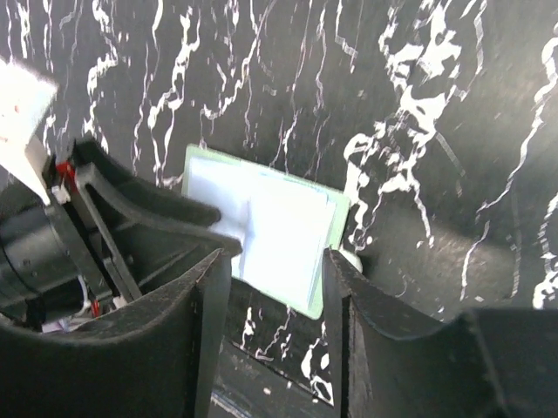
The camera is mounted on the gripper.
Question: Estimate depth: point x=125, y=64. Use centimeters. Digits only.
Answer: 38.9

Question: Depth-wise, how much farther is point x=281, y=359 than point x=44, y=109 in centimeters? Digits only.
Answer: 12.4

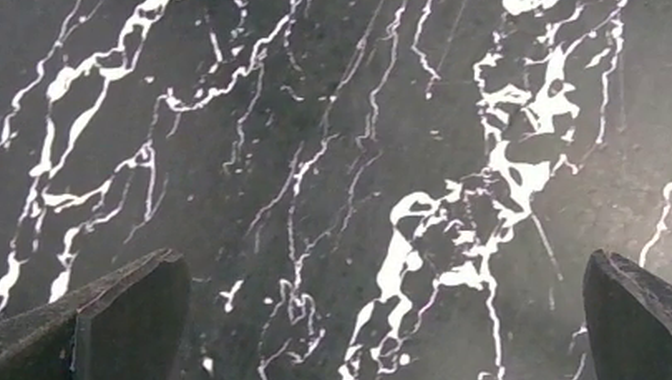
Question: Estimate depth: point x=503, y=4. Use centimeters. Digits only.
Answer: 32.6

